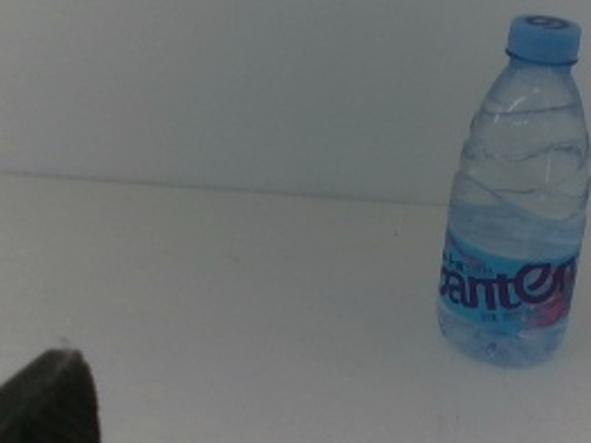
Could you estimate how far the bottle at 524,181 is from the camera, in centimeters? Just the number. 44.2
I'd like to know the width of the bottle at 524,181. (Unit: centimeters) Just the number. 6.0
